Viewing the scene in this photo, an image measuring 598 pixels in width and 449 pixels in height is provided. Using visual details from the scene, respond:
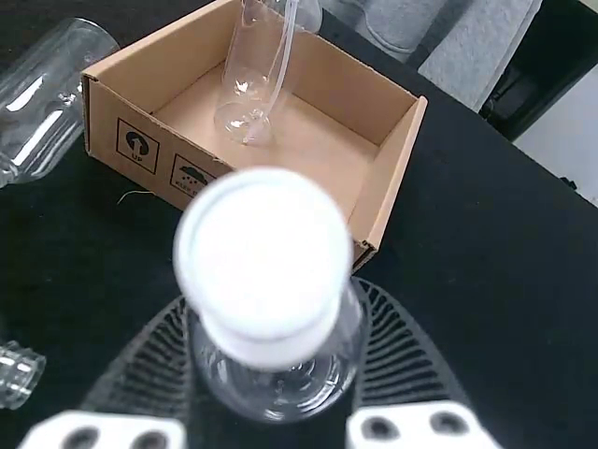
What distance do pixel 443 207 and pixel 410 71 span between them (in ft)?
0.492

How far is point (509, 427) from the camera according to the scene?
0.731 ft

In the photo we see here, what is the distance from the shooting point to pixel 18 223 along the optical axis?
0.618ft

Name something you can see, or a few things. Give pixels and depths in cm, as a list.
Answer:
- bare bottle (43, 88): 20.7 cm

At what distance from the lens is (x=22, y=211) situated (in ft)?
0.630

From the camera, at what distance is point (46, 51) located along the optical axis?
0.216 m

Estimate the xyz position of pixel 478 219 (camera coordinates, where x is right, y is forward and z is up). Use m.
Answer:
(0.135, 0.309, 0.000)

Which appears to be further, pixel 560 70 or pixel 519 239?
pixel 560 70

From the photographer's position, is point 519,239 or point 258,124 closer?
point 258,124

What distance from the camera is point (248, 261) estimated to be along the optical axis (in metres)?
0.073

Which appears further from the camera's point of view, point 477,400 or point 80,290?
point 477,400

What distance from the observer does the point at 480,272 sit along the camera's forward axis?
0.916ft

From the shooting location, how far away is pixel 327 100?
0.973ft

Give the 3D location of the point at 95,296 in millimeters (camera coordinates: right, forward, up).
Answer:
(-85, 184, -34)

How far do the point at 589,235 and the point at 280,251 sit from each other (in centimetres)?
36.9

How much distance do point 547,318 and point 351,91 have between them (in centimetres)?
19.6

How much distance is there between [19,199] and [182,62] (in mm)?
117

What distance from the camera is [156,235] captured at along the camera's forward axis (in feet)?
0.688
